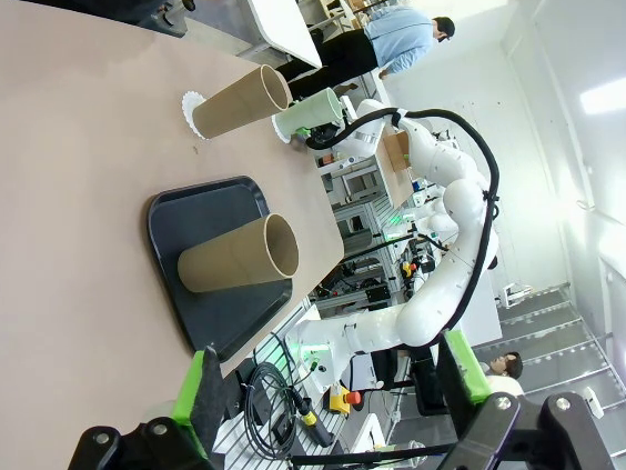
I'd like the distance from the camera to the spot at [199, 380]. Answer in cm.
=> 11.5 centimeters.
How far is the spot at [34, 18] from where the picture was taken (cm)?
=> 38.3 centimeters.
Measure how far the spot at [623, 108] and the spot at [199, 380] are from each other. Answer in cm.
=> 393.4 centimeters.
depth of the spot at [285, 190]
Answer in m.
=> 0.953 meters.
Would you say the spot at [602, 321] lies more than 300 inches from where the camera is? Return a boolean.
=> False
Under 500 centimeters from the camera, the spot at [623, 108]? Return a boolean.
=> True
